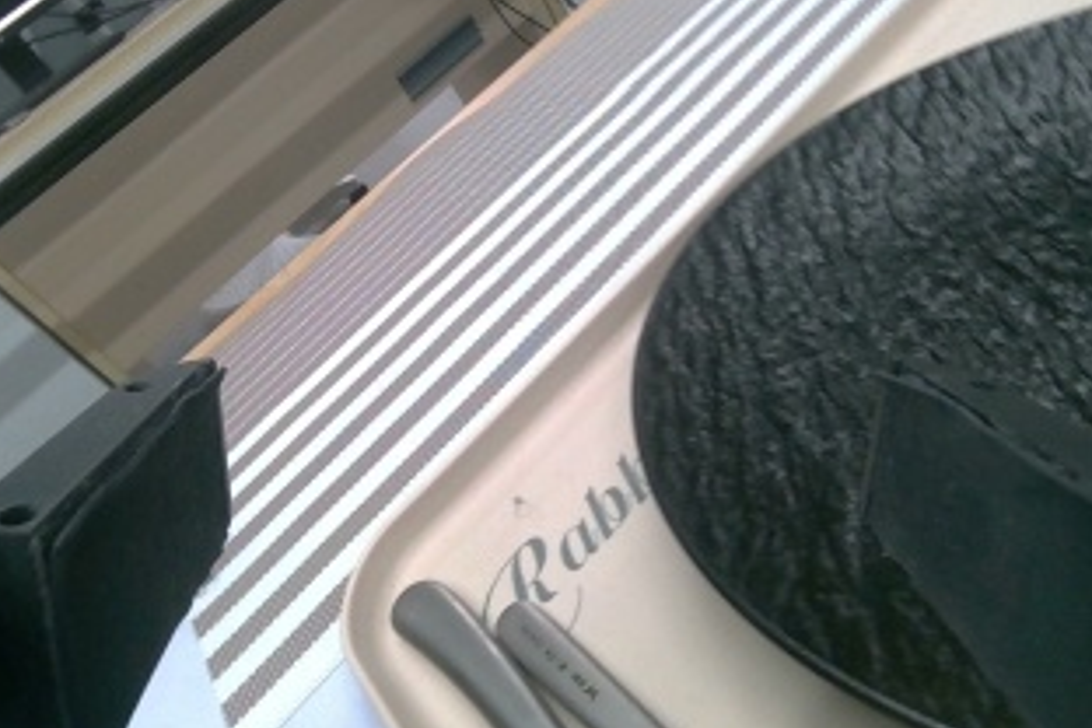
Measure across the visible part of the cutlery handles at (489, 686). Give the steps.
True span: about 1.4 cm
Endpoints: (473, 702), (514, 664)
Span in the image = sqrt((514 - 473)^2 + (702 - 664)^2) = 56 px
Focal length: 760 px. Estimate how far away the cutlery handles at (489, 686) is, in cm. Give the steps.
Distance from the camera = focal length * true span / span in the image = 760 * 1.4 / 56 = 19.0 cm
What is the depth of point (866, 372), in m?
0.178
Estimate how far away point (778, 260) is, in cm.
21.6
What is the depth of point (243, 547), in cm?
28.9
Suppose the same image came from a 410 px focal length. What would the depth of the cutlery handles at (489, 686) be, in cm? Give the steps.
Distance from the camera = focal length * true span / span in the image = 410 * 1.4 / 56 = 10.2 cm
